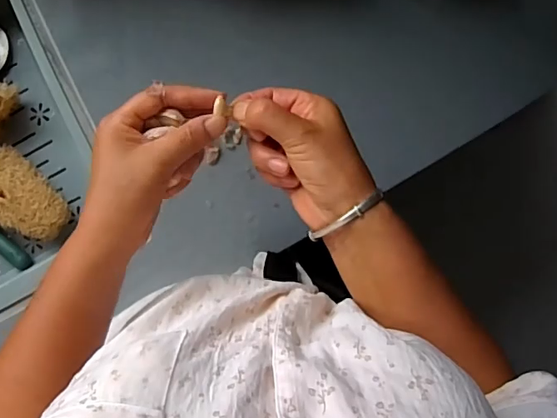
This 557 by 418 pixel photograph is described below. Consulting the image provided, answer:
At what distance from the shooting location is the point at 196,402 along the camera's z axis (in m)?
0.229

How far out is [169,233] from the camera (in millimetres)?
543

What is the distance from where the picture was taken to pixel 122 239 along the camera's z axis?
13.39 inches

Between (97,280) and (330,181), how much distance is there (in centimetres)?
17.2

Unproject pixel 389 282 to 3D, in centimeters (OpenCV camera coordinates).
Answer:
(8.0, 5.2, 36.0)

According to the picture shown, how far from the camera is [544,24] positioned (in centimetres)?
70.1

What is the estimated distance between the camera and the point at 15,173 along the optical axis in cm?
54.0

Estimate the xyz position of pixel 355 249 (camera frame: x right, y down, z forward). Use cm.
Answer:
(5.4, 2.8, 35.8)

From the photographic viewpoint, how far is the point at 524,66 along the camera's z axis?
0.679 m

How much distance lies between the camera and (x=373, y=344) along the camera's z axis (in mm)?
284

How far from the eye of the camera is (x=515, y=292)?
1704mm

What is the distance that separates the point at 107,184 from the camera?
335mm

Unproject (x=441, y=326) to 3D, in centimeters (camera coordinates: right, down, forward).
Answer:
(11.8, 8.4, 35.2)

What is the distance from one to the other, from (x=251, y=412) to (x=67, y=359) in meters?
0.162
